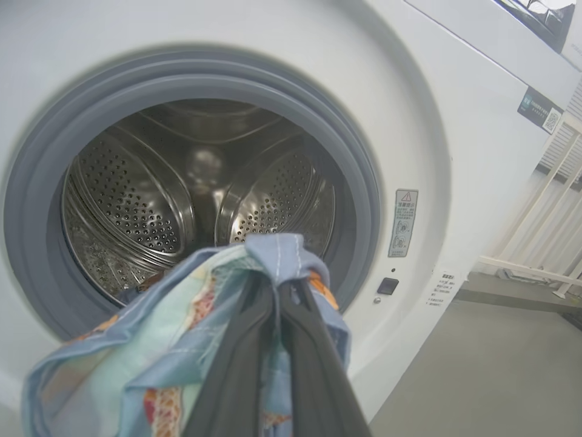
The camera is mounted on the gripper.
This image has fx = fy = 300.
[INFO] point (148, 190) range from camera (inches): 23.5
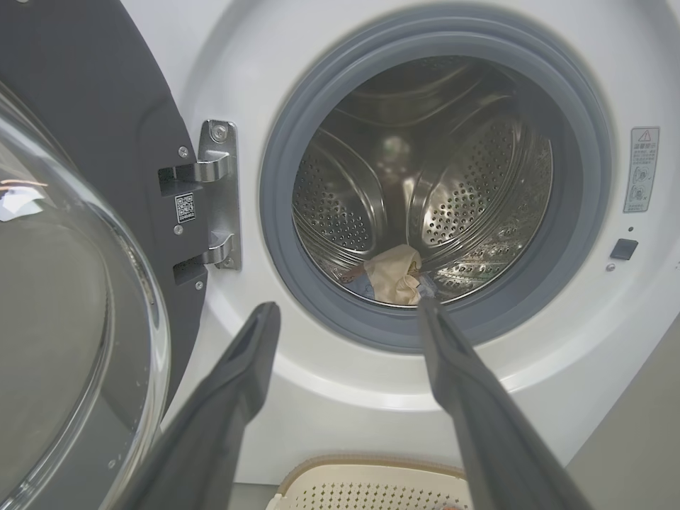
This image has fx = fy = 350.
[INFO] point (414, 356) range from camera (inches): 16.2
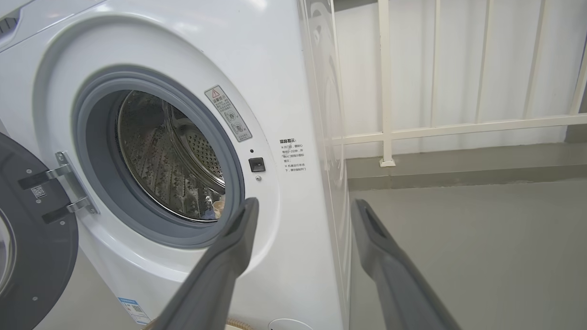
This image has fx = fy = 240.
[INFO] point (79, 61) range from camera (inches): 13.2
